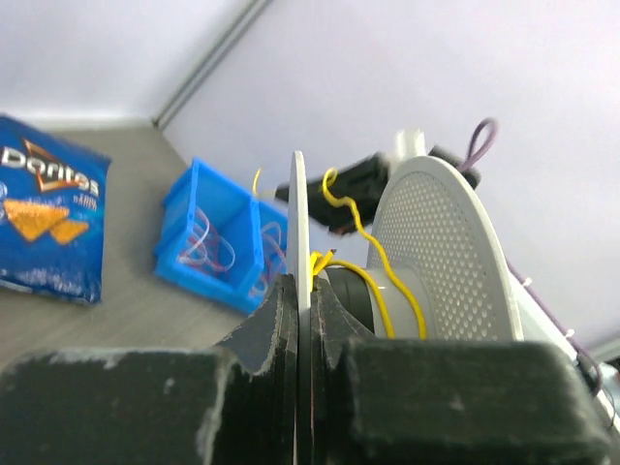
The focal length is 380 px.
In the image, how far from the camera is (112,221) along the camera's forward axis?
64.4 cm

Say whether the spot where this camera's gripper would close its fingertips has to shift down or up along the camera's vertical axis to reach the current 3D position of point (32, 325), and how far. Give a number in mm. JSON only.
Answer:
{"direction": "down", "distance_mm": 92}

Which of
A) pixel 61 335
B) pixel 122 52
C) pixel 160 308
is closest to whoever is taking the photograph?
pixel 61 335

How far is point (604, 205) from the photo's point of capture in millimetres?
727

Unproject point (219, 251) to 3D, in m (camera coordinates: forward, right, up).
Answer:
(0.794, -0.191, -0.035)

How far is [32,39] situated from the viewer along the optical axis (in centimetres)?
53.7

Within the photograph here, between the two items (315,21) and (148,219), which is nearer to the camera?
(148,219)

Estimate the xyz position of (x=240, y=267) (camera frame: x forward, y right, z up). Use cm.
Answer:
(71.3, -13.1, -6.2)

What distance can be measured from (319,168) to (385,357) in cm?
85.5

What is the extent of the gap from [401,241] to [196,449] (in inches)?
7.35

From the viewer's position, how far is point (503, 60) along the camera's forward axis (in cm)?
71.0

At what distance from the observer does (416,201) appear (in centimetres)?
18.8

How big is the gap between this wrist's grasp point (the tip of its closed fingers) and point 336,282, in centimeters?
5.9

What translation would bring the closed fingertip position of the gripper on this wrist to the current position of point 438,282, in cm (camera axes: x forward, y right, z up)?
(1.5, 5.8, -0.2)

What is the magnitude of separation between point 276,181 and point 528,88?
1.817 ft

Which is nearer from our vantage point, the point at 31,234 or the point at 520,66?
the point at 31,234

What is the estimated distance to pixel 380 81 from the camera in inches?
30.92

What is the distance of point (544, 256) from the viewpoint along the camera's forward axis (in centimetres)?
78.5

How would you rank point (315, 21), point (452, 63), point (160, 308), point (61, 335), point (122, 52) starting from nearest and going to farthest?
1. point (61, 335)
2. point (160, 308)
3. point (122, 52)
4. point (452, 63)
5. point (315, 21)

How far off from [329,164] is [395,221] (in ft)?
2.19

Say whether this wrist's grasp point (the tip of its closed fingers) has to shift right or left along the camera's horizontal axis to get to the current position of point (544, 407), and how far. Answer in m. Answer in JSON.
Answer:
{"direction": "right", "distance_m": 0.023}

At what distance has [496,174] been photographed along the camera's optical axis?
2.528ft

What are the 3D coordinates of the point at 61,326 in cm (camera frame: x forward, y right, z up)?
(48.2, -32.0, -11.8)

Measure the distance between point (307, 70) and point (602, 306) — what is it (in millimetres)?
795

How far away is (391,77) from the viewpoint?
0.78 m

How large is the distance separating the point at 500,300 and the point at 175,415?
116mm
